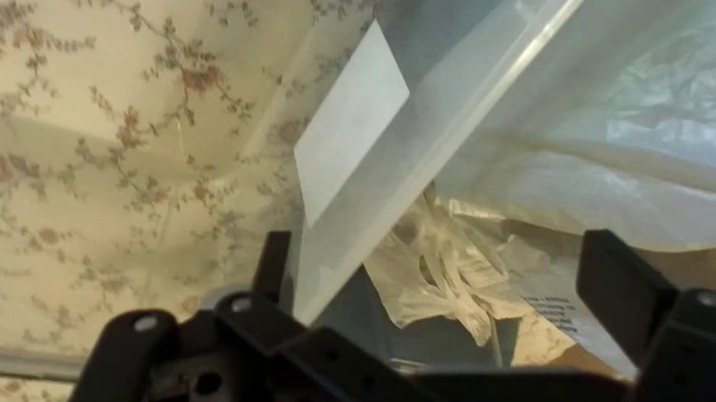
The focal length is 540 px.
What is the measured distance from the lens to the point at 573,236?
0.397 metres

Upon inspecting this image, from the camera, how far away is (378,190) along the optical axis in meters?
0.415

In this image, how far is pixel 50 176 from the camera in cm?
60.4

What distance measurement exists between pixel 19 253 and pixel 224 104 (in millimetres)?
338

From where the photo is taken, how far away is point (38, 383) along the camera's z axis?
85.4cm

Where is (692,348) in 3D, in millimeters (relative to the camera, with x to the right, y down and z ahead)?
(59, 26, 97)

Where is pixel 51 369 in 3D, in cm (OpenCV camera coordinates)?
(-26.1, 14.3, 45.2)

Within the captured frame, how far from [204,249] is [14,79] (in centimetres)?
31.3

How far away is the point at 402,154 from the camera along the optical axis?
0.400 metres

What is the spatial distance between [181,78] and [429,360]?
0.394 meters

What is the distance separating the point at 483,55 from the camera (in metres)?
0.343

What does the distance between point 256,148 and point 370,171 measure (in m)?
0.245

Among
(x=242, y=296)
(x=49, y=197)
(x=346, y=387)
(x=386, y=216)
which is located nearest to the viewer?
(x=346, y=387)

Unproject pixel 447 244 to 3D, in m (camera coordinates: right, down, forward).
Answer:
(0.088, 0.042, 0.534)

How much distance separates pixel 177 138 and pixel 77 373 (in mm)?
268

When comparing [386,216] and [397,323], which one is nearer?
[386,216]

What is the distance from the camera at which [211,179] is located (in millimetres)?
658

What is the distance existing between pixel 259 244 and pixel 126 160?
0.217 metres

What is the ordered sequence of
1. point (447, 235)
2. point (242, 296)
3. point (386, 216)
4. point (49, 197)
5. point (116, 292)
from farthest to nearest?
point (116, 292), point (49, 197), point (447, 235), point (386, 216), point (242, 296)

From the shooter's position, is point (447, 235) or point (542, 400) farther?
point (447, 235)

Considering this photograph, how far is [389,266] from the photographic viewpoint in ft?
1.760

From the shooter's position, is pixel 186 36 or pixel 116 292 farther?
pixel 116 292

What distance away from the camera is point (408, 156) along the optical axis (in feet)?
1.277
